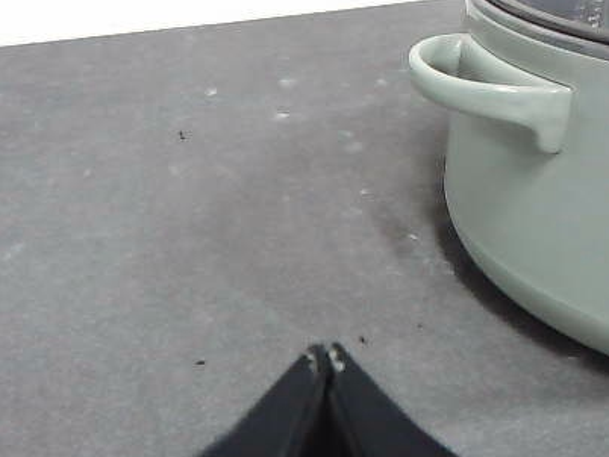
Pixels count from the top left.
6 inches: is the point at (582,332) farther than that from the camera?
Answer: Yes.
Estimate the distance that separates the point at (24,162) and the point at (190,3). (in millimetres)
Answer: 324 millimetres or so.
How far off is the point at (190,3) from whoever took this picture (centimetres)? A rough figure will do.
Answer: About 73 centimetres from the camera.
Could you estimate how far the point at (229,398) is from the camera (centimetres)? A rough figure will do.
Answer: 29 centimetres.
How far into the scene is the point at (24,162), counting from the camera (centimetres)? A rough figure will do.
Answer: 48 centimetres or so.
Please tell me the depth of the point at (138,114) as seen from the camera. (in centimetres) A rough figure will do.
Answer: 54 centimetres or so.
